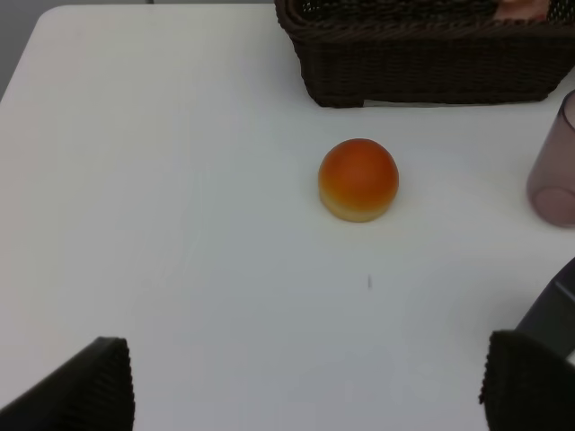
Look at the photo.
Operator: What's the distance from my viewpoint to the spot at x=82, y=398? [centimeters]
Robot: 9.7cm
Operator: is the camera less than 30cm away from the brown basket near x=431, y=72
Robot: no
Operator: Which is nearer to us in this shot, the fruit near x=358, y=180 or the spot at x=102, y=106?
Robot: the fruit near x=358, y=180
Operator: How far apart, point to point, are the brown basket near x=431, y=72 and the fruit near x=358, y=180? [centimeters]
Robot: 13.5cm
